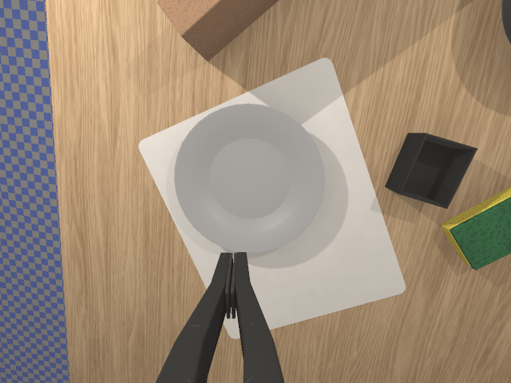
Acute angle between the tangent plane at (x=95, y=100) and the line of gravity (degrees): 90 deg
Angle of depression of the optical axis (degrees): 76 deg
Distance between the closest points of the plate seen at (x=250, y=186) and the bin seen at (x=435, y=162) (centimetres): 8.2 cm
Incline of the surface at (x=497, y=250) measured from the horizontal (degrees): 0 deg
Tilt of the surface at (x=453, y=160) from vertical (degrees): 0 deg
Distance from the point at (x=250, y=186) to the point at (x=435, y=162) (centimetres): 24.0 cm
